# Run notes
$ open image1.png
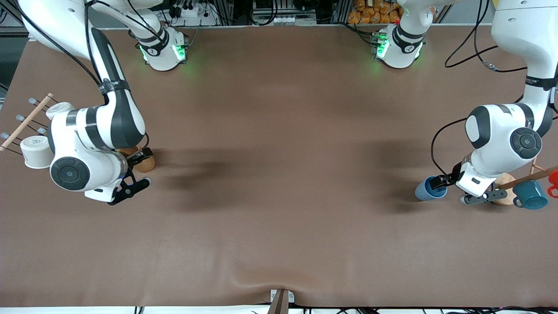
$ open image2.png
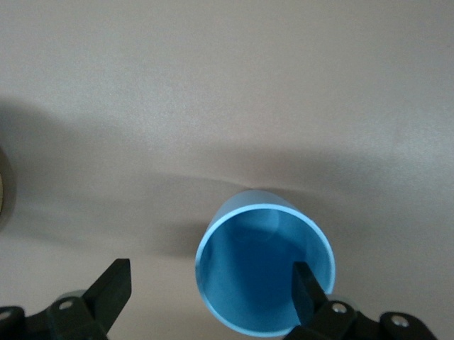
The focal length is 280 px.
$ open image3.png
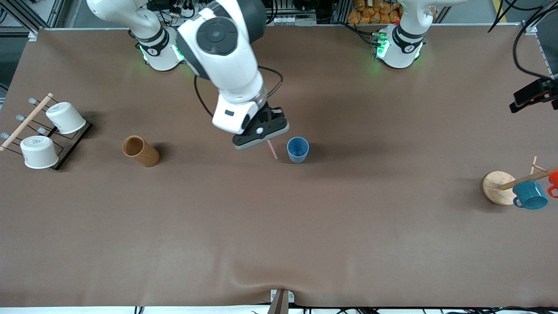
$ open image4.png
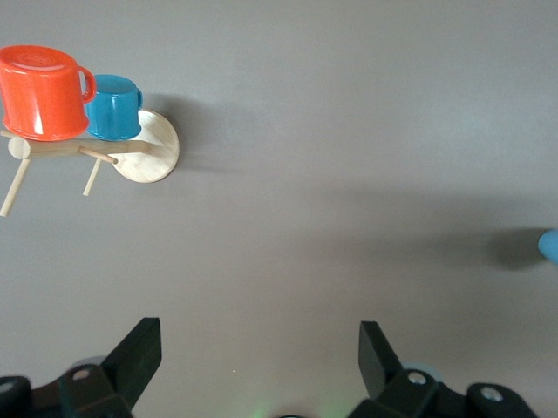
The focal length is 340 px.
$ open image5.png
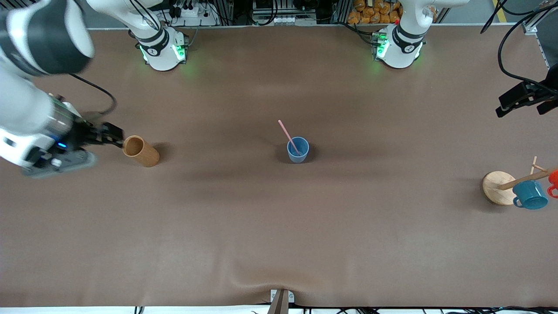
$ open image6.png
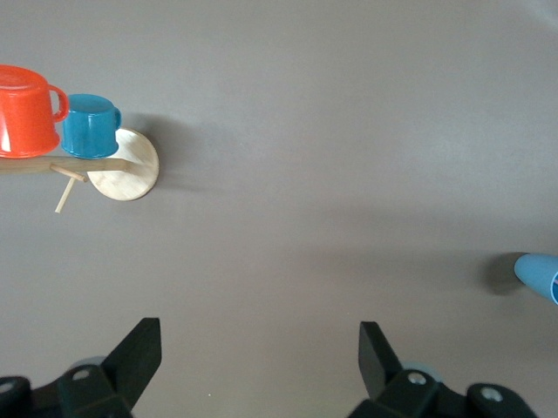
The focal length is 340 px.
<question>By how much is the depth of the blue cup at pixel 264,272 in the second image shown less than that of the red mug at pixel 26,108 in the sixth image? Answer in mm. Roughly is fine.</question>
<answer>113 millimeters</answer>
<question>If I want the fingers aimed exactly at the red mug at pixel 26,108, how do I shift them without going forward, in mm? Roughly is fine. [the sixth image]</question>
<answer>left by 239 millimeters, then up by 149 millimeters</answer>
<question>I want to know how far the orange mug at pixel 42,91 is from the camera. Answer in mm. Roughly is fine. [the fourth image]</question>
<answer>approximately 316 millimeters</answer>
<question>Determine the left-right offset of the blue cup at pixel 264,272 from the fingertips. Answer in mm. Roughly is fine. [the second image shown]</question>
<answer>right by 38 millimeters</answer>
